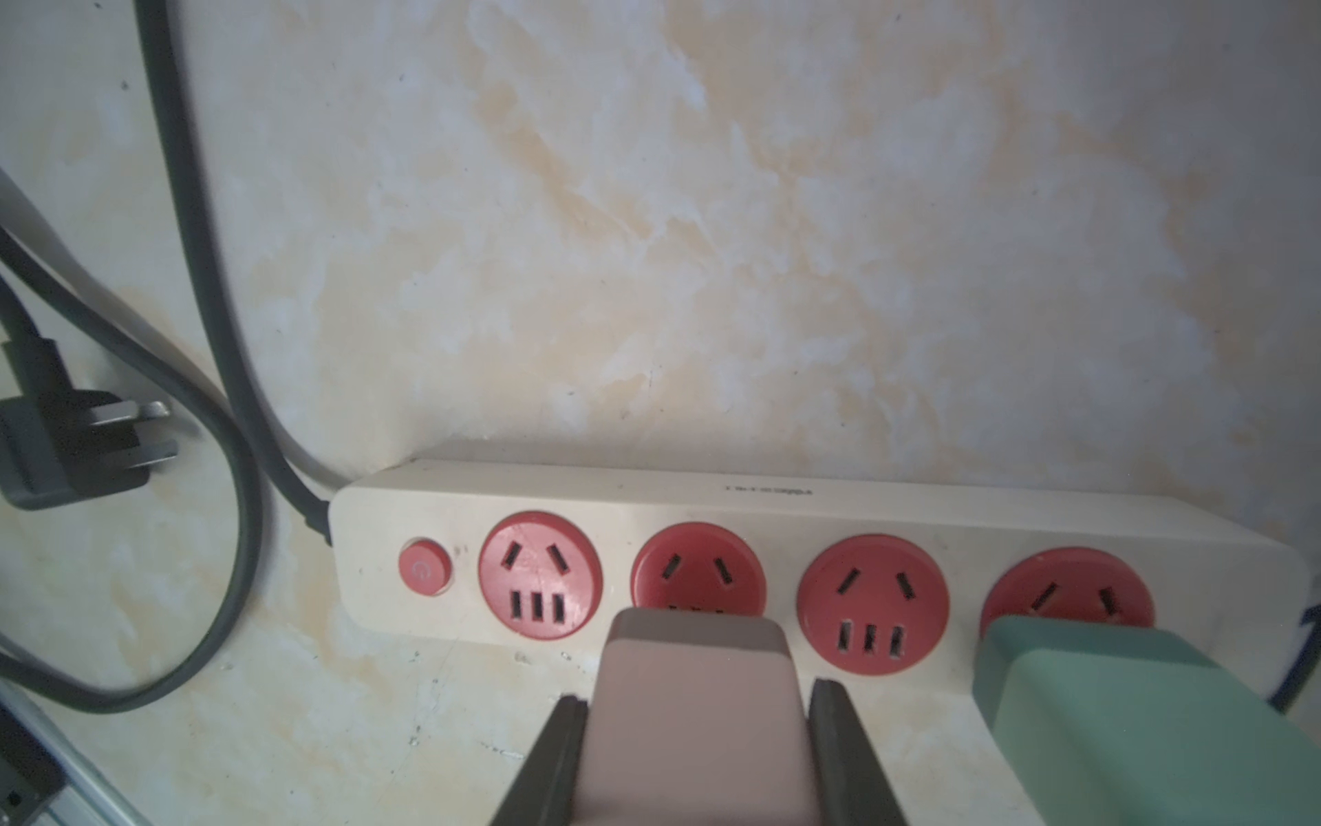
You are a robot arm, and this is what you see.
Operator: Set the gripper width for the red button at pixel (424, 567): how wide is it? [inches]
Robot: It's about 0.6 in across.
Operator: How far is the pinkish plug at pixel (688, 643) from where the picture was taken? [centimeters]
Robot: It's 8.8 cm away.
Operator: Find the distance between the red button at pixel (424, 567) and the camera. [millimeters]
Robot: Roughly 139 mm from the viewpoint.
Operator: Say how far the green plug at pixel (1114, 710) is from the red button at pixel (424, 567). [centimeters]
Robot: It comes to 16.6 cm.
